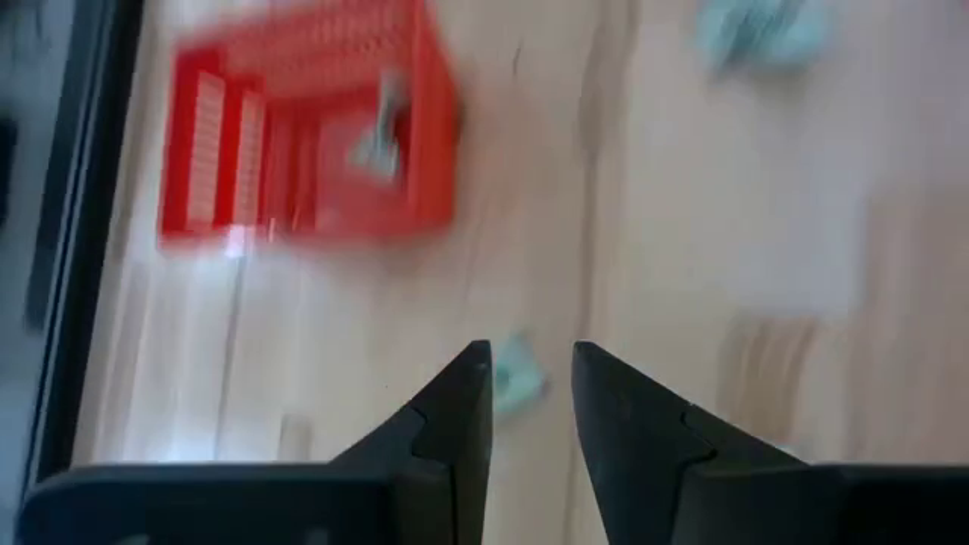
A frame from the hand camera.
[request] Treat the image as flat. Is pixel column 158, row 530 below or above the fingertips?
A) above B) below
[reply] B
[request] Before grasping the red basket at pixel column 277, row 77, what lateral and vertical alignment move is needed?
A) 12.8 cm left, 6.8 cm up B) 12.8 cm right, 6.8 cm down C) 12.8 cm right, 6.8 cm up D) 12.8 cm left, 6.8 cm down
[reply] A
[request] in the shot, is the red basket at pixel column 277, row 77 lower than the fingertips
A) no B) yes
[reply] A
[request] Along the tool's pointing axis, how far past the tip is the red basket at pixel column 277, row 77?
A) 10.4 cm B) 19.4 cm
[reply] B
